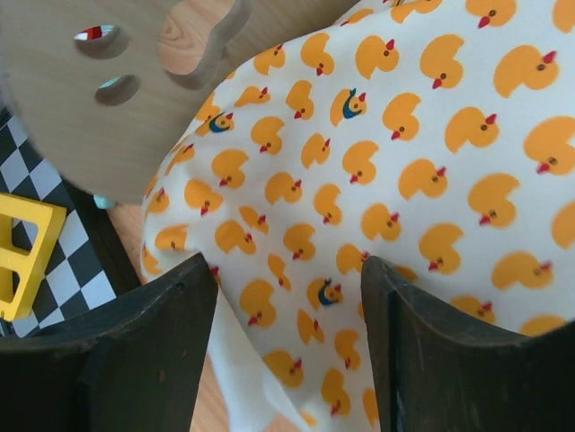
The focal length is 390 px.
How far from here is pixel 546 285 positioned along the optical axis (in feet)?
0.368

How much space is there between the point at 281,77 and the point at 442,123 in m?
0.072

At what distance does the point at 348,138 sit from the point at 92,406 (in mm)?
117

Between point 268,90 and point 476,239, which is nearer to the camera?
point 476,239

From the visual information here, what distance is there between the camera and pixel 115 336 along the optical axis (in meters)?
0.074

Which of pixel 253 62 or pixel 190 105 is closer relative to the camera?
pixel 253 62

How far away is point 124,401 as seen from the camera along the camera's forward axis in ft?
0.253

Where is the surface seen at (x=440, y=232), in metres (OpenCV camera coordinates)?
(0.051, 0.006, 0.126)

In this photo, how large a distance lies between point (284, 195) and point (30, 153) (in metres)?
0.382

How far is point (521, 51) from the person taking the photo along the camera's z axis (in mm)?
111

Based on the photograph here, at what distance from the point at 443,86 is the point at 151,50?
111mm

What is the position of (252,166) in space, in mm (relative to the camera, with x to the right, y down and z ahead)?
(-14, -21, 161)

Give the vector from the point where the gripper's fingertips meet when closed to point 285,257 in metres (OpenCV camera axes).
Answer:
(-0.001, 0.000, 0.007)

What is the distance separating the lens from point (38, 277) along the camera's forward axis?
0.403 m

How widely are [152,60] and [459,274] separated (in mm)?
142

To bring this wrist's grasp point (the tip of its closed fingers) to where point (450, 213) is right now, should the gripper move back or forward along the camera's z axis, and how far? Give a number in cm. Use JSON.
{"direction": "back", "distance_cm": 2.5}

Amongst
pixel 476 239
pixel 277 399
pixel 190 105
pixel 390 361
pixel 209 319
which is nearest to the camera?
pixel 390 361

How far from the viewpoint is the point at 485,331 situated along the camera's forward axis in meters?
0.072

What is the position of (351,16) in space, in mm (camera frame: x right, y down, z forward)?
(26, -79, 152)

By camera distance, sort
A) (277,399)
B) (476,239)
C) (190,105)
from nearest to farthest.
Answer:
(476,239)
(277,399)
(190,105)

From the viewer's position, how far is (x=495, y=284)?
0.118 m

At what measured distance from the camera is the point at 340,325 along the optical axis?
0.150 m

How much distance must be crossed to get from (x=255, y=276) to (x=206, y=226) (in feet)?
0.090

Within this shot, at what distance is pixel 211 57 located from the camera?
0.598 feet

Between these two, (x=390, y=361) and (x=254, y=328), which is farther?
(x=254, y=328)

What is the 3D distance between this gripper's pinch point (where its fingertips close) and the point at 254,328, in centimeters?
3.0

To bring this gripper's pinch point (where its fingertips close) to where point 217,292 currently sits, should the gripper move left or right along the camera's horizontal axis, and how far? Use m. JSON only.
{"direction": "left", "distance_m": 0.028}
